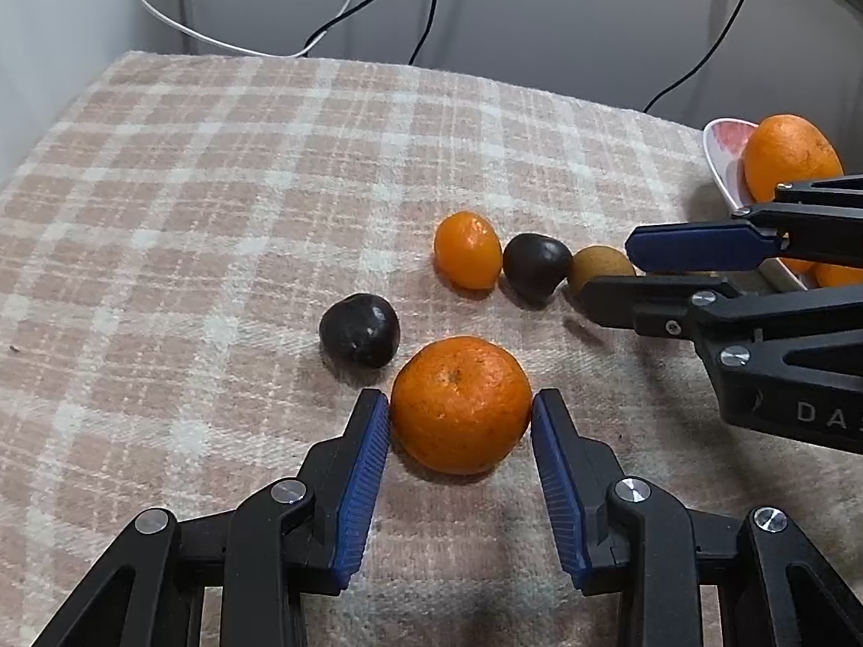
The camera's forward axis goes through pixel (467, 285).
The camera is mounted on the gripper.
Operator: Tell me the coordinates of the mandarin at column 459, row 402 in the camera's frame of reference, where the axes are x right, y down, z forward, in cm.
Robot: (0.0, 3.0, 11.3)
